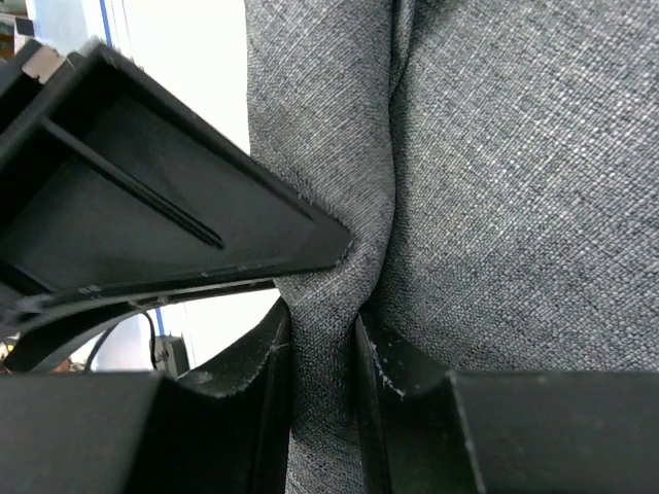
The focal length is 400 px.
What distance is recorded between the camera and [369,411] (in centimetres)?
9.4

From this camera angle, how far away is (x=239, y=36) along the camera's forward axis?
197 millimetres

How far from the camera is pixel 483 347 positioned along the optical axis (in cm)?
11.5

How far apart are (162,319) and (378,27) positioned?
31.7cm

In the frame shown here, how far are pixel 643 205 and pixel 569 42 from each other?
0.039m

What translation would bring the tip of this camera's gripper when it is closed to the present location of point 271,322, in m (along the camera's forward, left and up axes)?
(-0.030, 0.015, -0.001)

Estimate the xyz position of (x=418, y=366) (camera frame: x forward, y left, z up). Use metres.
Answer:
(0.085, -0.019, -0.025)

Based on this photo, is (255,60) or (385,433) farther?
(255,60)

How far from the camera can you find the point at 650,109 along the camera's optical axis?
0.262ft

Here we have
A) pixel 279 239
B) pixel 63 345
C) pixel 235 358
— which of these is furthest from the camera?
pixel 63 345

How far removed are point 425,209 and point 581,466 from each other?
0.100 m

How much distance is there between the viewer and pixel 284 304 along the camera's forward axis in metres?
0.138

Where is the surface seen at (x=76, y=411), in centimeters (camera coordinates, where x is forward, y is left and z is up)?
(3.3, 2.1, -1.3)

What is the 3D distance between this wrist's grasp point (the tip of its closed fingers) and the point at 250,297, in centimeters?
8.5

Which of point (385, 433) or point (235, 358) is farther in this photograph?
point (235, 358)

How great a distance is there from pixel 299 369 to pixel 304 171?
2.40 inches

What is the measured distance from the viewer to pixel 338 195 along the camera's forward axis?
4.78 inches

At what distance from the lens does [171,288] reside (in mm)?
102

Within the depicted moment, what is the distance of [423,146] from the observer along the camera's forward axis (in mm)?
123

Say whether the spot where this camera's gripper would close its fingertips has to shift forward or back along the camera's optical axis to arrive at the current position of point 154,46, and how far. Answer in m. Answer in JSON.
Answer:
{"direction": "forward", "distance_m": 0.136}

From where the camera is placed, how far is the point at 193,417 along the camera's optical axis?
1.72 inches

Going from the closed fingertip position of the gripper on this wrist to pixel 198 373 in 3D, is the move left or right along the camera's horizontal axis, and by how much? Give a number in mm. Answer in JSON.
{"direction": "left", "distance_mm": 25}

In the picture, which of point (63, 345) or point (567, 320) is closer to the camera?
point (567, 320)

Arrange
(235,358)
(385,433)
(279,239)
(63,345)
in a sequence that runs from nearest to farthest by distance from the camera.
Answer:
(385,433) < (235,358) < (279,239) < (63,345)

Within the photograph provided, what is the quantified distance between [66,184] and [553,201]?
12.0cm

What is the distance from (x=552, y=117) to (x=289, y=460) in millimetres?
127

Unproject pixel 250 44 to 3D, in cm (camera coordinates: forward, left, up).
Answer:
(13.2, 2.5, 6.7)
